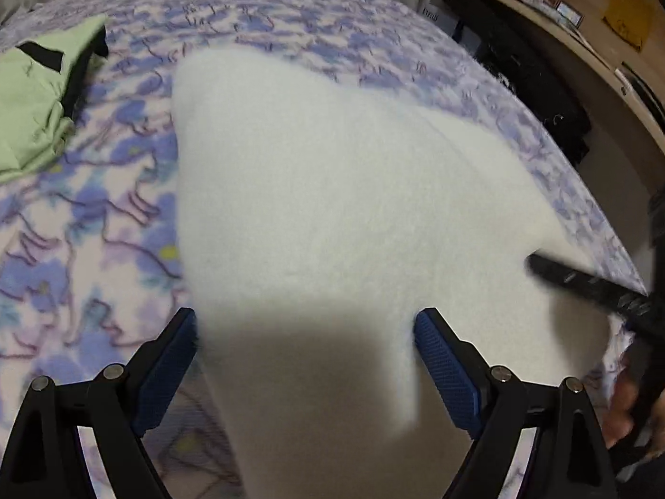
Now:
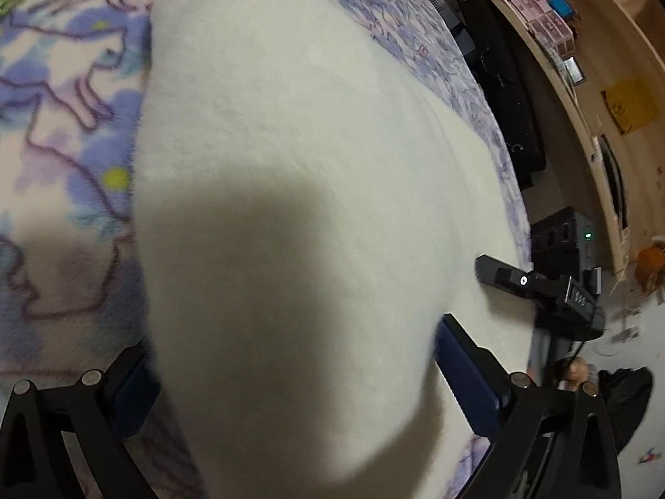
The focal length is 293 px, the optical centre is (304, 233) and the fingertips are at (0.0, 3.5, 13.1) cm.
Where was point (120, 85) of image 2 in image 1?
[160, 190]
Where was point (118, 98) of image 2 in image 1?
[161, 199]
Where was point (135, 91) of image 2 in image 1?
[171, 192]
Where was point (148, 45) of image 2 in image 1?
[174, 156]
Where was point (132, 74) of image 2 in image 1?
[167, 181]
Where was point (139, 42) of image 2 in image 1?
[166, 155]
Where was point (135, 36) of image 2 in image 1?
[162, 153]
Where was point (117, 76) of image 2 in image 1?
[157, 184]
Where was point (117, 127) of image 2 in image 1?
[164, 218]
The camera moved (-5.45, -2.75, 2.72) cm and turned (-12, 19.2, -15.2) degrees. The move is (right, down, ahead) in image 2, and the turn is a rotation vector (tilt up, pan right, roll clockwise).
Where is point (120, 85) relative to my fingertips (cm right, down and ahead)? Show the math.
In image 1: (160, 190)
Lens distortion: too large to triangulate
Depth ≈ 11.8 cm
Right of the camera ≈ -9.7 cm
Down from the camera ≈ -7.9 cm
Offset = (right, down, depth) − fingertips = (-9.7, -7.9, 11.8) − (0.0, 3.5, 13.1) = (-9.7, -11.4, -1.3) cm
If I closed now, would that point be between the fingertips? no
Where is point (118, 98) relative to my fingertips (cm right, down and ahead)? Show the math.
In image 1: (161, 199)
Lens distortion: too large to triangulate
Depth ≈ 11.7 cm
Right of the camera ≈ -9.6 cm
Down from the camera ≈ -7.0 cm
Offset = (right, down, depth) − fingertips = (-9.6, -7.0, 11.7) − (0.0, 3.5, 13.1) = (-9.6, -10.5, -1.4) cm
If I closed now, would that point be between the fingertips? no
